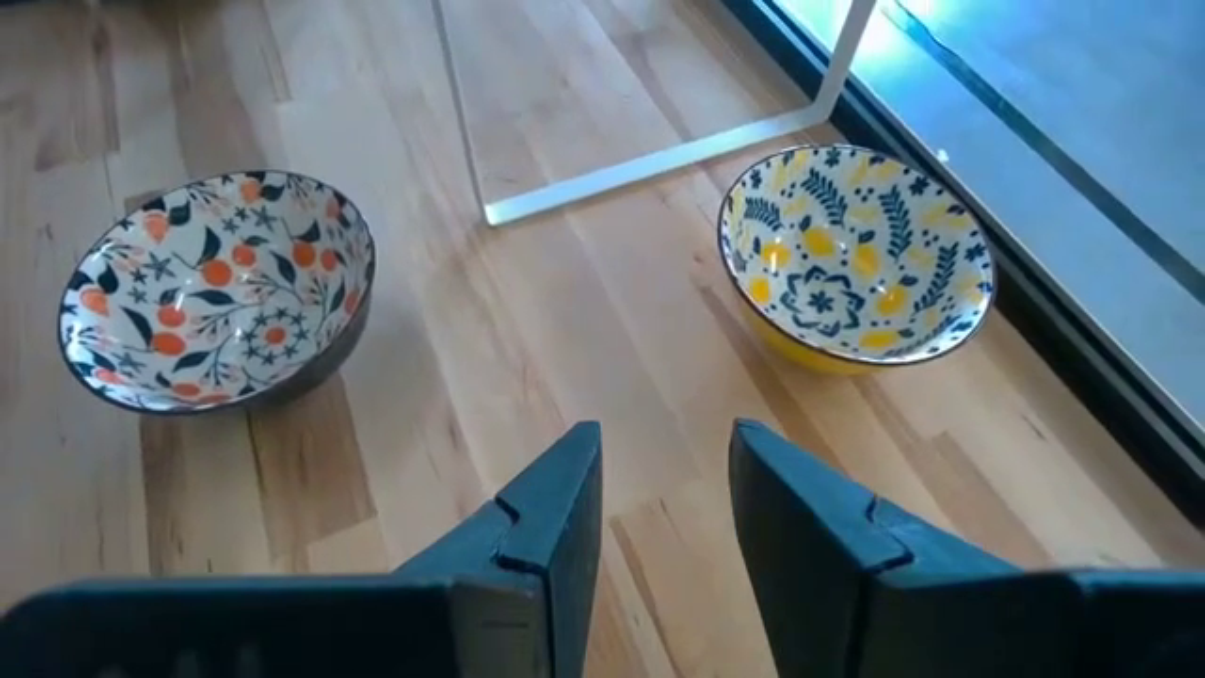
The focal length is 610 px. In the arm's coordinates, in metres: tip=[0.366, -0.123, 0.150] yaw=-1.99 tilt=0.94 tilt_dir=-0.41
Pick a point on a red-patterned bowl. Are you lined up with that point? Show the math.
Red-patterned bowl: pixel (215, 283)
Where the gripper would land, going straight down: (645, 605)
Error right in the picture ≈ -0.203 m
Error up in the picture ≈ 0.135 m
Picture right, in the arm's axes = (cos(yaw), sin(yaw)) = (cos(-1.99), sin(-1.99)) = (-0.407, -0.913)
Picture up, in the arm's axes = (-sin(yaw), cos(yaw)) = (0.913, -0.407)
Move = error right · picture right + error up · picture up = -0.203 · (-0.407, -0.913) + 0.135 · (0.913, -0.407) = (0.206, 0.130) m
Goal = tip + move = (0.366, -0.123) + (0.206, 0.130) = (0.572, 0.007) m
Length of the move = √(0.206² + 0.130²) = 0.244 m
Lined up (within 0.02 m)? 0.244 ≥ 0.02, so no
